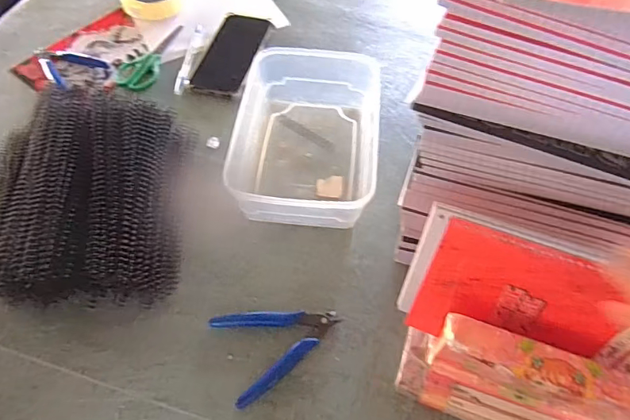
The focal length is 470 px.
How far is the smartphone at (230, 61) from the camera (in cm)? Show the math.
Edges: (248, 16), (209, 95)
Physical size across the line of sight ≈ 12.8 cm
Size in pixels = √((248 - 209)² + (95 - 16)²) = 88 px
Depth = focal length × physical size / size in pixels = 470 × 12.8 / 88 = 68.4 cm
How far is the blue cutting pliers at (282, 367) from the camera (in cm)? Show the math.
Edges: (208, 323), (338, 323)
Physical size across the line of sight ≈ 12.4 cm
Size in pixels = 338 - 208 = 130 px
Depth = focal length × physical size / size in pixels = 470 × 12.4 / 130 = 44.8 cm
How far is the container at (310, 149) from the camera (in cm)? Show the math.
Edges: (301, 48), (301, 226)
Physical size across the line of sight ≈ 21.0 cm
Size in pixels = 226 - 48 = 178 px
Depth = focal length × physical size / size in pixels = 470 × 21.0 / 178 = 55.4 cm
